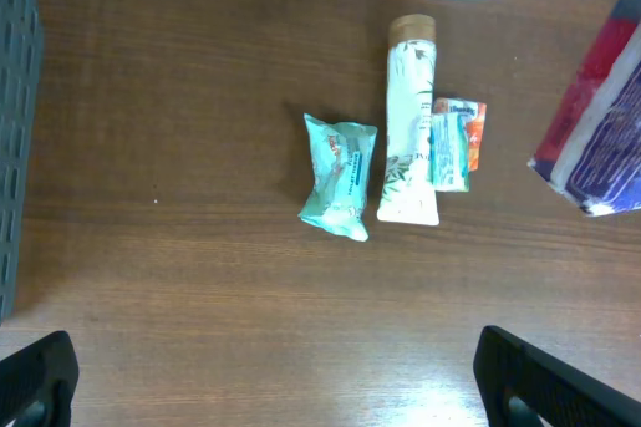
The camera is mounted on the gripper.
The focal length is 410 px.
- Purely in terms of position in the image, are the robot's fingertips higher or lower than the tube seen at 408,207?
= Lower.
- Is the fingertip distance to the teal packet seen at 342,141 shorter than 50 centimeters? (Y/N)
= Y.
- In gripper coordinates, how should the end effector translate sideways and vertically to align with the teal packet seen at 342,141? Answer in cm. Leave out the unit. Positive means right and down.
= [6.1, 4.1]
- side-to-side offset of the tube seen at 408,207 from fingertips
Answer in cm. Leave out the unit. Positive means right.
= 12.9
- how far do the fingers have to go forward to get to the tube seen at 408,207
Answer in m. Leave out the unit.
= 0.291
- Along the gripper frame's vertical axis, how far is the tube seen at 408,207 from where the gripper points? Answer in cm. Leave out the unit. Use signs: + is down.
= 10.4
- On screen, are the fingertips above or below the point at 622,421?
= Above.
